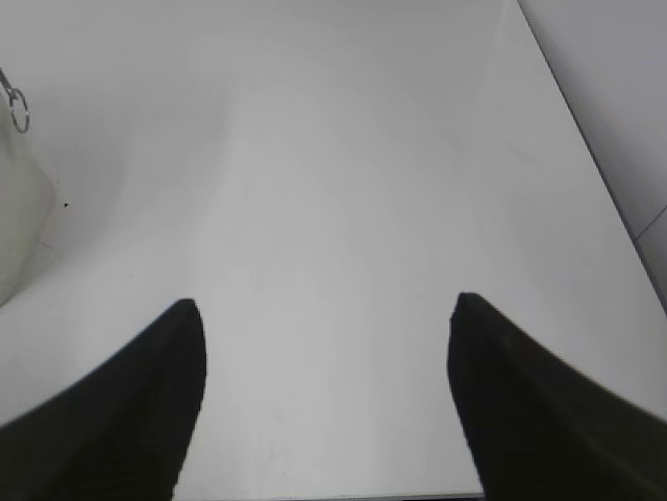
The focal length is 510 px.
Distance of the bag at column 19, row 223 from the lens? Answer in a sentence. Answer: Seen from the camera, the bag at column 19, row 223 lies at a depth of 37.8cm.
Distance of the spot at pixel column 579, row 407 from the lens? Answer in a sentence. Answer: Seen from the camera, the spot at pixel column 579, row 407 lies at a depth of 7.5cm.
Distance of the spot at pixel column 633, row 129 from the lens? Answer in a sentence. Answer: Seen from the camera, the spot at pixel column 633, row 129 lies at a depth of 49.6cm.
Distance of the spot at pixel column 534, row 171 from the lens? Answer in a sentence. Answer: Seen from the camera, the spot at pixel column 534, row 171 lies at a depth of 47.2cm.
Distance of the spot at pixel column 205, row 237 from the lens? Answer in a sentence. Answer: Seen from the camera, the spot at pixel column 205, row 237 lies at a depth of 40.4cm.
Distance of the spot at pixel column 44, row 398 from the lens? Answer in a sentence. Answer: Seen from the camera, the spot at pixel column 44, row 398 lies at a depth of 32.4cm.
